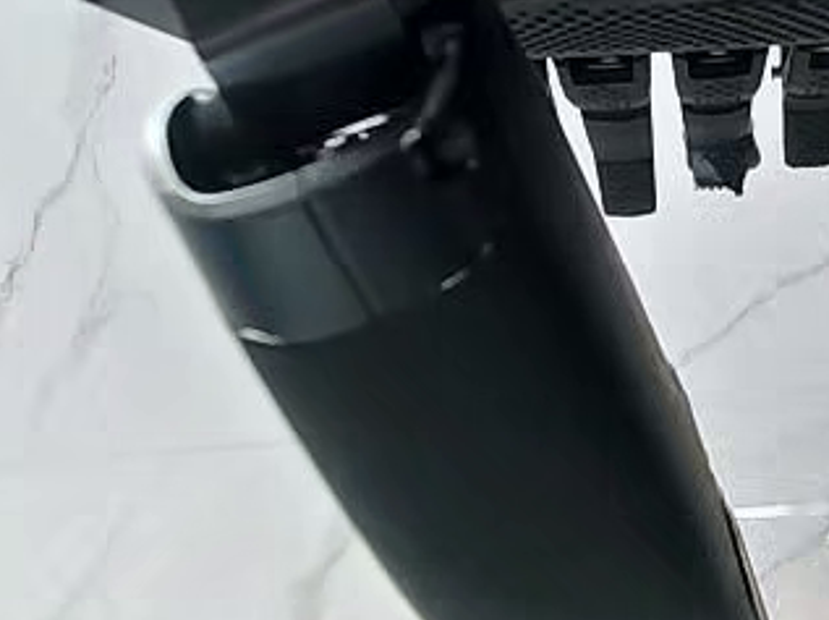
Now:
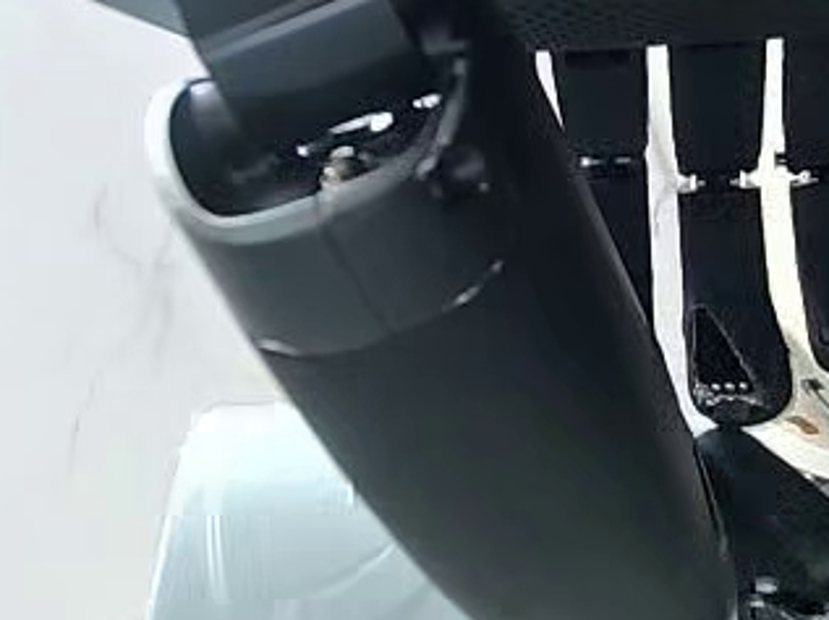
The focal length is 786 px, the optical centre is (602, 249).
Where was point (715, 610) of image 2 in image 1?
on the gripper
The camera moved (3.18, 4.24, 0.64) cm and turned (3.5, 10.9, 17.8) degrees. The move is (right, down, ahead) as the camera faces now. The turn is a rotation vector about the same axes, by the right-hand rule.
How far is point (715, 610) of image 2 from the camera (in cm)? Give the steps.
Same point in image 1: it moves with the camera, so can't triangulate
Depth ≈ 9.1 cm
